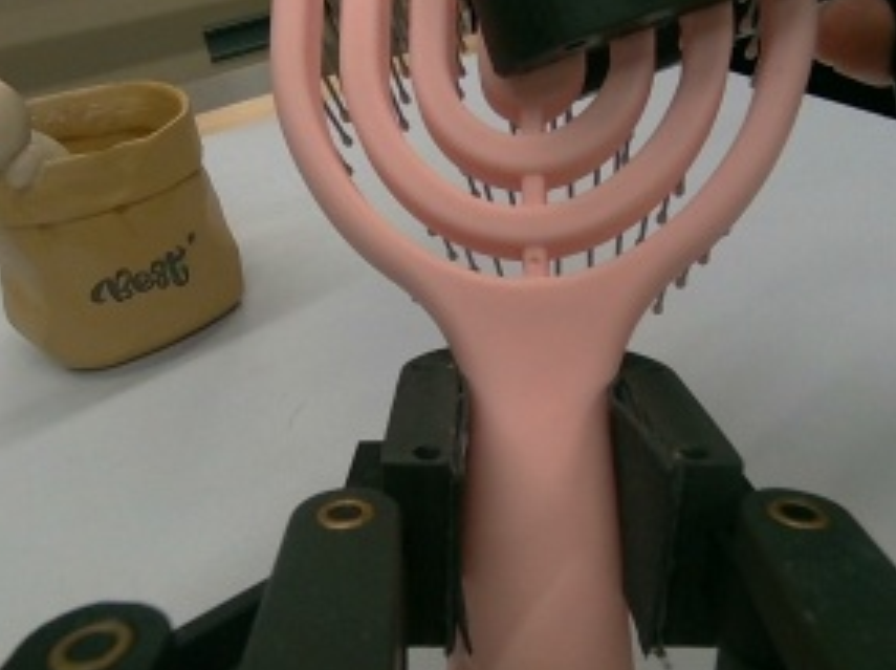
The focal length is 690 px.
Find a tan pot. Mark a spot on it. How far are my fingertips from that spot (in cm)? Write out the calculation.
Where the fingertips would meet: pixel (521, 413), depth ≈ 11.4 cm
Tan pot: pixel (111, 243), depth ≈ 22.3 cm
Ahead = object depth - fingertip depth = 22.3 - 11.4 = 10.9 cm
Right of the fingertips ≈ -12.5 cm
Down from the fingertips ≈ -4.8 cm
Total distance = sqrt(ahead^2 + right^2 + down^2) = sqrt(10.9^2 + (-12.5)^2 + (-4.8)^2) = 17.3 cm
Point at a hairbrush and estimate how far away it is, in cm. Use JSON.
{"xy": [567, 218], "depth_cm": 8.0}
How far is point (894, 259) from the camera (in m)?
0.277
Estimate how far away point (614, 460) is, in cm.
8.4
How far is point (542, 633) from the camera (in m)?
0.078
